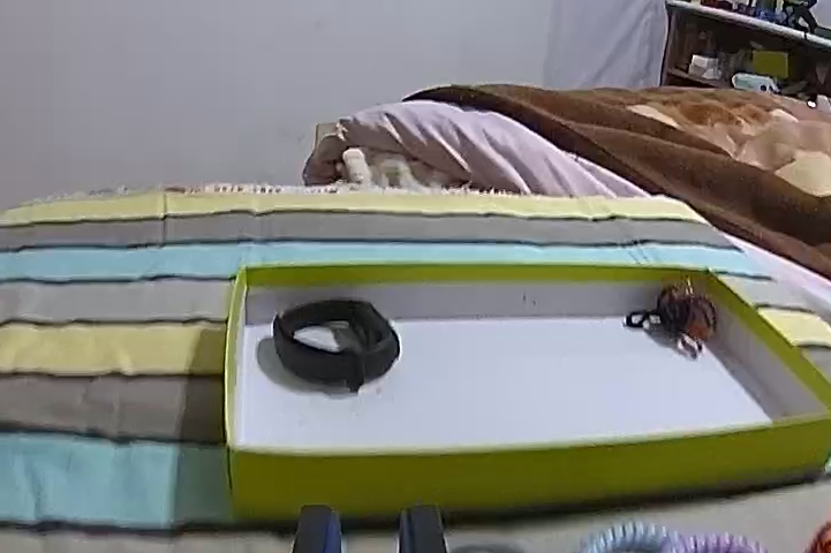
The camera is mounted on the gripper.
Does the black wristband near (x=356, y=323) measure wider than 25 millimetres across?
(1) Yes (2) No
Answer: 1
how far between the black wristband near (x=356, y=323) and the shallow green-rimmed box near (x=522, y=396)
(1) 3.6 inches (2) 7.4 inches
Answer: 1
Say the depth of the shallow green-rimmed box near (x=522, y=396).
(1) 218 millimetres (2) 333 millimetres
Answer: 2
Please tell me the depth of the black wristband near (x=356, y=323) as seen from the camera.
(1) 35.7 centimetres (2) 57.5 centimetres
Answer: 1
